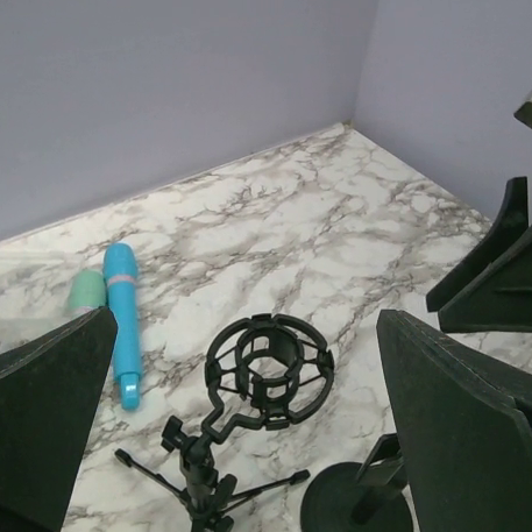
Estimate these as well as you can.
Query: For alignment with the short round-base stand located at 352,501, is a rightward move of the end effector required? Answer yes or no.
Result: Yes.
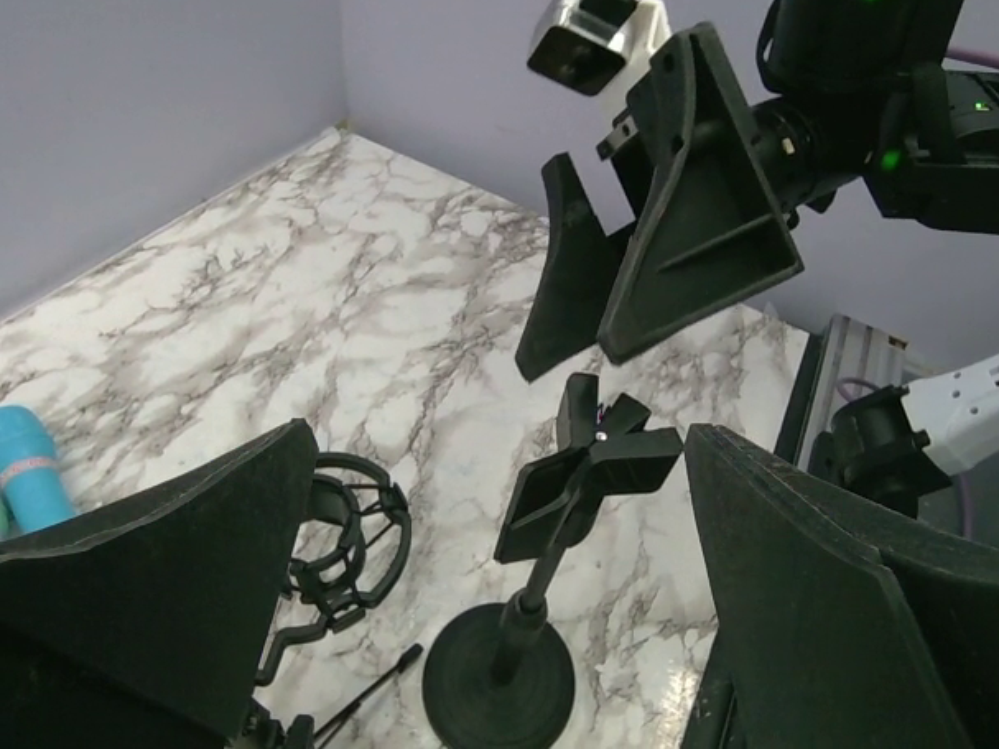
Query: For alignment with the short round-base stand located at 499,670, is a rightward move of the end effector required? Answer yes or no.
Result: No.
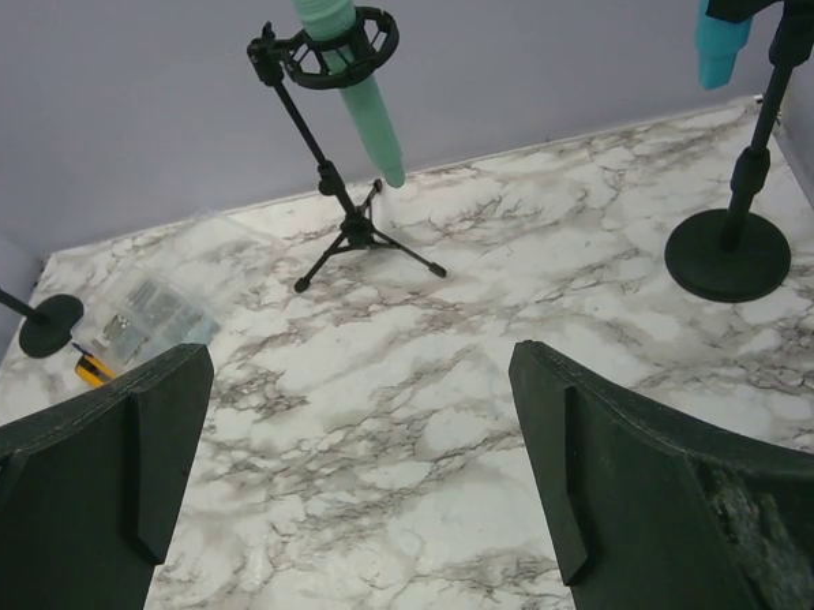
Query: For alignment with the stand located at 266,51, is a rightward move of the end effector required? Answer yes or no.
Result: No.
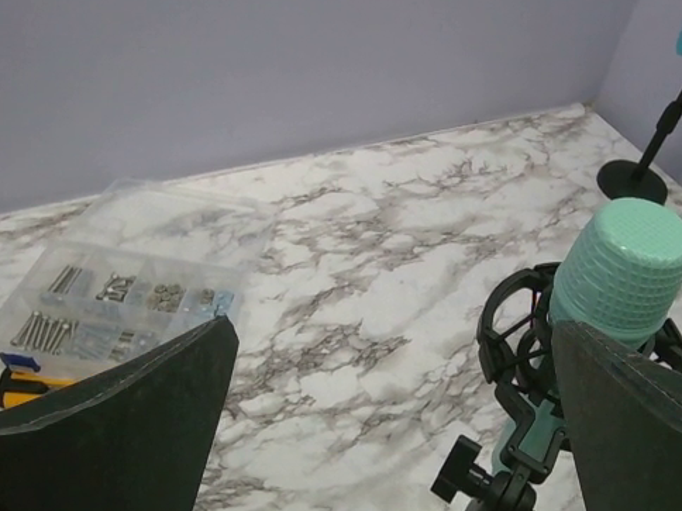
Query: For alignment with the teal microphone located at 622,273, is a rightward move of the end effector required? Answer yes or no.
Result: Yes.
